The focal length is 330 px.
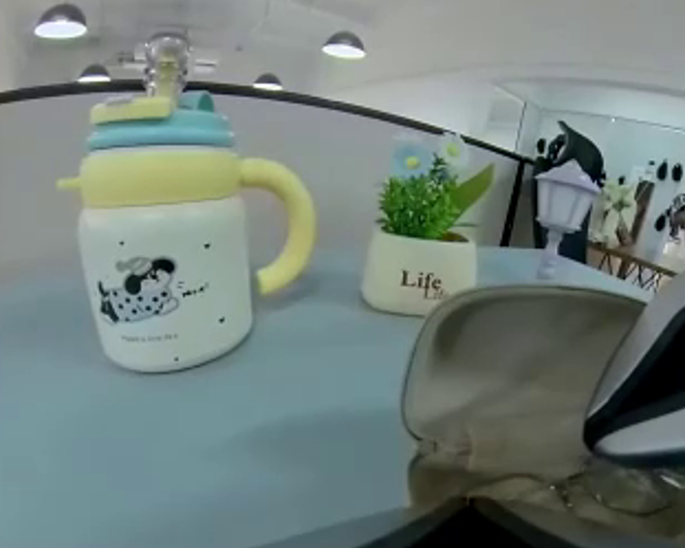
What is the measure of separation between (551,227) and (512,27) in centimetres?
405.6

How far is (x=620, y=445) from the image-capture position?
8.4 cm

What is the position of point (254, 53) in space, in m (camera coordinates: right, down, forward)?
(-1.551, -3.442, 5.153)

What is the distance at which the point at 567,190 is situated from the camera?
0.325m

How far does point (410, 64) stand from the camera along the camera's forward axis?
14.195 feet

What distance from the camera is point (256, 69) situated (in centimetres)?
527.2

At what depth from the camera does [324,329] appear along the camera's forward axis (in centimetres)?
29.2

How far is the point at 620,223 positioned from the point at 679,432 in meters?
1.878

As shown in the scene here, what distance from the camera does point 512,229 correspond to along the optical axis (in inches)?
41.53

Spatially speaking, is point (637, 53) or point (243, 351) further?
point (637, 53)

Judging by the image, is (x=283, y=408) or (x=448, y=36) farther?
(x=448, y=36)

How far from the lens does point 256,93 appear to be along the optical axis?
57.5 cm

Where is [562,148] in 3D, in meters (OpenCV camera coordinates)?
(0.642, -0.424, 0.864)

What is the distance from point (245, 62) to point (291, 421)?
6.253 m

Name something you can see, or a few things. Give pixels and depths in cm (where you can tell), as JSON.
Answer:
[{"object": "glasses case", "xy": [516, 375]}, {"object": "mug", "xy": [170, 265], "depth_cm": 20.3}, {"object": "plant pot", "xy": [421, 274], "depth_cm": 30.8}]

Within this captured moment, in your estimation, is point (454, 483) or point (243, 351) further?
point (243, 351)

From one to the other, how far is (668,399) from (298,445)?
0.569 feet

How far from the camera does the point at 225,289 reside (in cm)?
23.4
